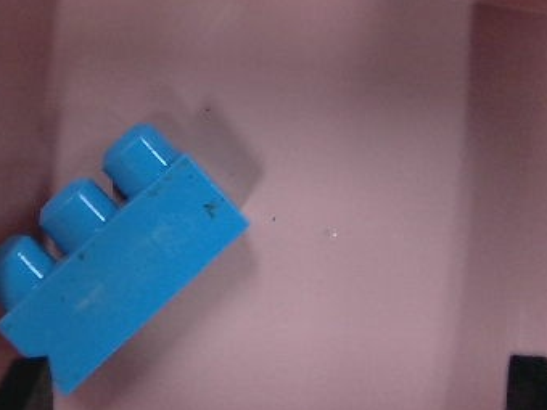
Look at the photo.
From the camera's view, does the blue block located at (74, 306) sit to the right or to the left of the box located at (460, 103)?
Answer: left
On screen, must the blue block located at (74, 306) move down or up to reach the box located at (460, 103)?
Answer: up
